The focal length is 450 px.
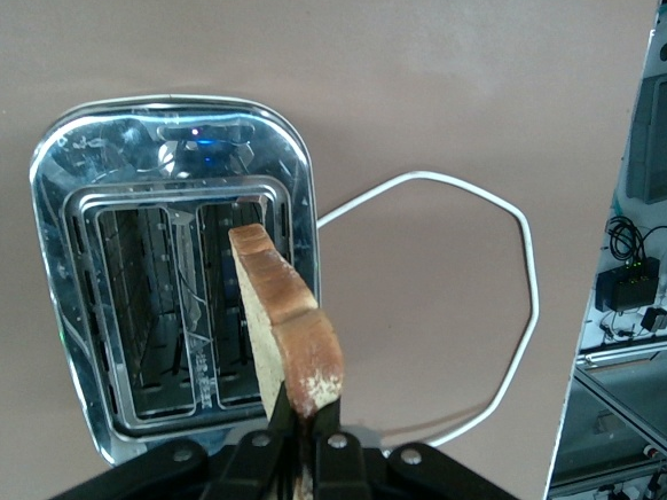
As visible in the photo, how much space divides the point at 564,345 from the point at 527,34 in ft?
1.318

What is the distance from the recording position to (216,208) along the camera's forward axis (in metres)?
0.266

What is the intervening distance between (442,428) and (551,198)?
33.0 cm

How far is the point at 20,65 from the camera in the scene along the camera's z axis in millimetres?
356

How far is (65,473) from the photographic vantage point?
1.585 feet

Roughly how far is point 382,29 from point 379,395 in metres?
0.412

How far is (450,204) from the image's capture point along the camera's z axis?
0.488 meters

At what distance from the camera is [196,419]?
0.966 ft

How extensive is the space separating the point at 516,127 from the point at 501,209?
9.1 cm

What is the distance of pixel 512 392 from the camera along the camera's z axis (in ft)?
1.982

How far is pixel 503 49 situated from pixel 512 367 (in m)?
0.394

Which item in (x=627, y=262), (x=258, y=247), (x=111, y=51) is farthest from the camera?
(x=627, y=262)

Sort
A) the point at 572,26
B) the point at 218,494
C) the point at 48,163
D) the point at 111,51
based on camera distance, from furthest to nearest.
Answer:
1. the point at 572,26
2. the point at 111,51
3. the point at 48,163
4. the point at 218,494

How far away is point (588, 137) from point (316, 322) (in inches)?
19.34

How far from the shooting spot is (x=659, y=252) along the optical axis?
4.861 feet

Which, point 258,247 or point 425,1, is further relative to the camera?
point 425,1

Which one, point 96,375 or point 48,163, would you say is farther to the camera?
point 96,375

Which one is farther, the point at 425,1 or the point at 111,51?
the point at 425,1

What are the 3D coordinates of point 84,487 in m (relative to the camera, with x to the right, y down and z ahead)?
(-0.056, 0.053, 0.100)

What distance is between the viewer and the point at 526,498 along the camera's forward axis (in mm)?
689

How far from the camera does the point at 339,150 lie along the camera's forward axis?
0.440 metres

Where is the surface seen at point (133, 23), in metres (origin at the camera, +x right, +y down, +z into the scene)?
(-0.165, -0.187, 0.365)

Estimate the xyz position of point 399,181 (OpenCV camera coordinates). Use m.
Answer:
(0.069, -0.072, 0.464)
